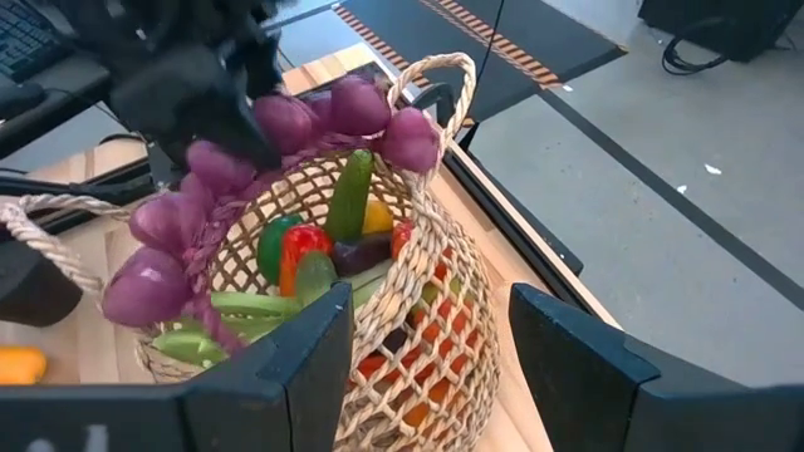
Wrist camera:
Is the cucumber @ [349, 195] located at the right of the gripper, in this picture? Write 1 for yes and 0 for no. 0
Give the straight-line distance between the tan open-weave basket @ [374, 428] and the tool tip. Estimated at 22.5 cm.
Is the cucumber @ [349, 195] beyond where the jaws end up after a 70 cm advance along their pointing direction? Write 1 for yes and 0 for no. 0
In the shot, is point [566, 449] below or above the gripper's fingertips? Point [566, 449] appears below the gripper's fingertips in the shot.
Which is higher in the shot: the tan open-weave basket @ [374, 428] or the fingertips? The fingertips are higher in the shot.
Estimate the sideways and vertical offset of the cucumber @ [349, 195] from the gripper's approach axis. Move the gripper 6.1 cm left and 6.3 cm down.
